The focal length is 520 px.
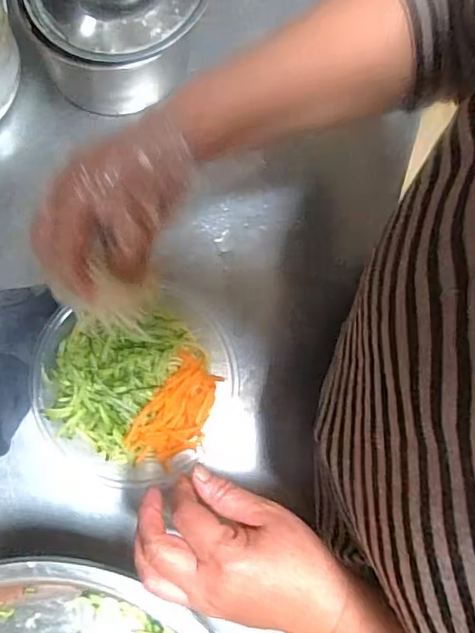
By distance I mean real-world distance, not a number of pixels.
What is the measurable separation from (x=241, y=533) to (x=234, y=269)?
0.27 meters

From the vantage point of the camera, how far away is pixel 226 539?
12.31 inches

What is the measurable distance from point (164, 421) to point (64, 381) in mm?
88

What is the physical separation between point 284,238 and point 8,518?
37.5cm

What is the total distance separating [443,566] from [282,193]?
0.37m

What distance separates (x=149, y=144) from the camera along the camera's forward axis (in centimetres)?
28.4

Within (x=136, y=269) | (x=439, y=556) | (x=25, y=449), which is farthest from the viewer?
(x=25, y=449)

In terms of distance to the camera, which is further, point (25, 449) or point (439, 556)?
point (25, 449)

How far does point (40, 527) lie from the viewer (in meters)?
0.46

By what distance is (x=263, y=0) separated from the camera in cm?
57.3

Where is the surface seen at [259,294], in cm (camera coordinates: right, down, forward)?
(1.6, -2.2, 52.2)

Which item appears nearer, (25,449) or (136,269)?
(136,269)

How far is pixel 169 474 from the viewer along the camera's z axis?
41.7cm

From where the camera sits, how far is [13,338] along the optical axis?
1.453 feet

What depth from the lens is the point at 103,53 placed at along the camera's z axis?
0.44 meters

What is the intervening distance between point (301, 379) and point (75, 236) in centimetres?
29.6

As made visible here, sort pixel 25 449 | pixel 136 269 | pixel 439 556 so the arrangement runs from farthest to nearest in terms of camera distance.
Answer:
1. pixel 25 449
2. pixel 136 269
3. pixel 439 556

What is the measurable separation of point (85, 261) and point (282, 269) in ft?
0.87

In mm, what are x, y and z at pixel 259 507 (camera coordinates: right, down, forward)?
(9, 118, 334)

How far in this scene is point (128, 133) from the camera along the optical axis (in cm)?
28.2

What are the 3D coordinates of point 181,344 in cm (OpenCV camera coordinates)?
(-5.1, 2.3, 43.9)

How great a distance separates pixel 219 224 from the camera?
0.52 m
